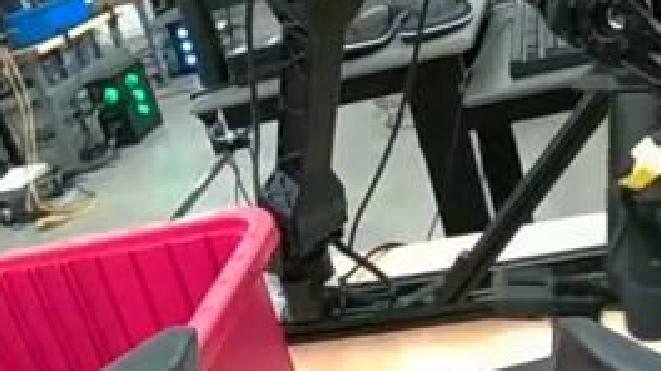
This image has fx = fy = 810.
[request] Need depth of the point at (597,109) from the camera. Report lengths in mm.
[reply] around 663mm
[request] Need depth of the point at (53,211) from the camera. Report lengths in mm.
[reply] around 4410mm
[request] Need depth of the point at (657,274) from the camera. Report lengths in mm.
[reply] around 420mm
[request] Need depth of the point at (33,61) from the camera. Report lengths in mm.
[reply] around 4896mm
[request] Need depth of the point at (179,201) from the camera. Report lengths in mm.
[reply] around 3982mm
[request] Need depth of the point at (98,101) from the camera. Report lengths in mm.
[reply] around 5314mm
